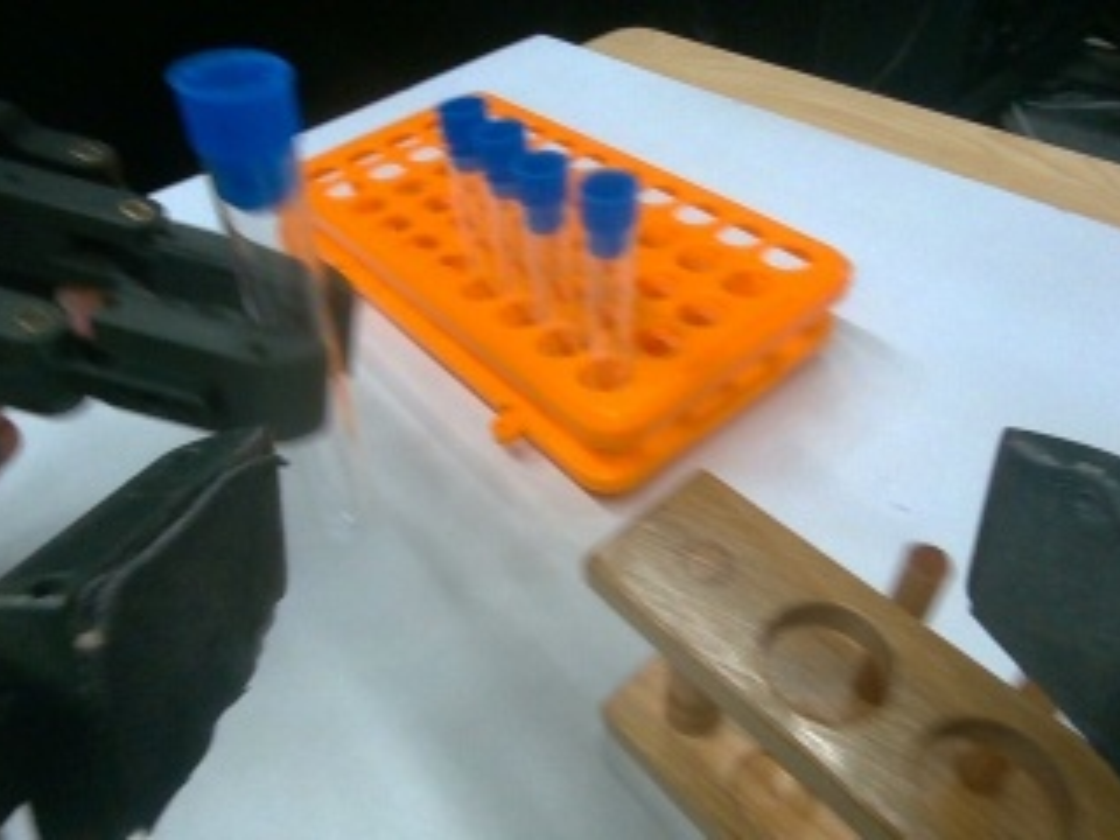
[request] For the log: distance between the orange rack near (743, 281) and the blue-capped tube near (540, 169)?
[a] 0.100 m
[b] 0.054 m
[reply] a
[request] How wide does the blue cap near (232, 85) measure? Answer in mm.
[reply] 16 mm
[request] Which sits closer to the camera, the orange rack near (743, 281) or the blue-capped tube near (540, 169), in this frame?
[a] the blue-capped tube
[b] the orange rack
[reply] a
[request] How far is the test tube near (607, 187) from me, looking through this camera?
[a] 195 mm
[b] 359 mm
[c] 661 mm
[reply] a
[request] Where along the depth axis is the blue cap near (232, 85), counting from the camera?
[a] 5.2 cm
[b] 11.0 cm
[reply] b
